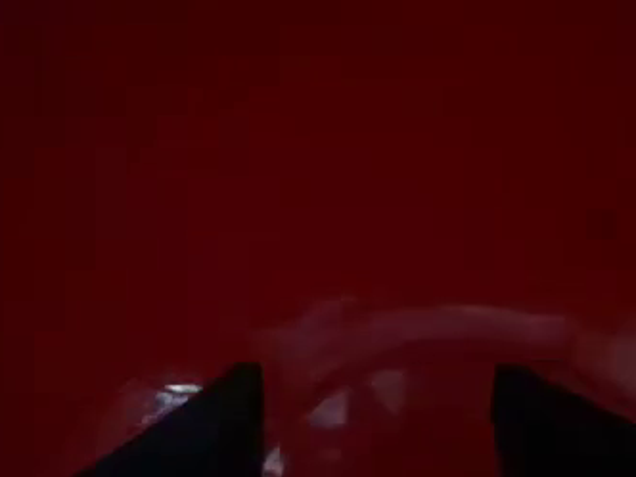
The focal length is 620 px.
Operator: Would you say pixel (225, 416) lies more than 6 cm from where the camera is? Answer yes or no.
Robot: Yes.
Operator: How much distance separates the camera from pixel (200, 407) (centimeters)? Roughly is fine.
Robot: 8 cm.
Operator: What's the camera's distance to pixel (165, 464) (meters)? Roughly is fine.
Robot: 0.07 m.
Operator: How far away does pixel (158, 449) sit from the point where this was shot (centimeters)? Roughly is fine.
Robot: 7 cm.
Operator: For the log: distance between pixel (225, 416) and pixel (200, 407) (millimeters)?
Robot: 5 mm.
